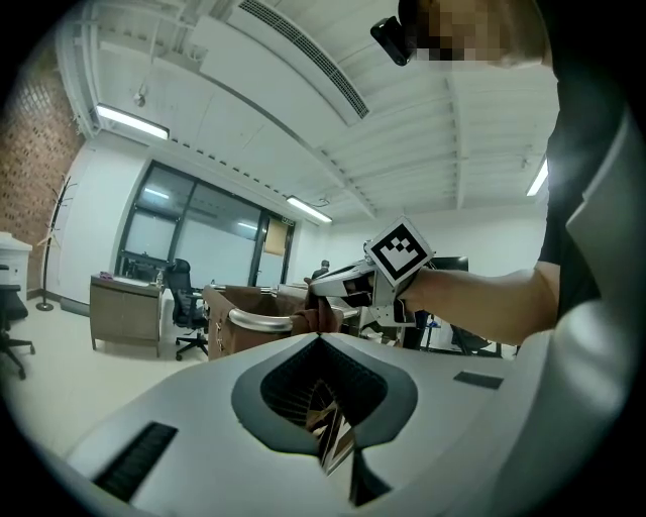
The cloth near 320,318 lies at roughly 0.25 m from the camera.
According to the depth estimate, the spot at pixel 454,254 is 2.50 m from the camera.
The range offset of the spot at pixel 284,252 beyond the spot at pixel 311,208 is 1.08 m.
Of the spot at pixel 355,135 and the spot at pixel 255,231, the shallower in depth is the spot at pixel 355,135.
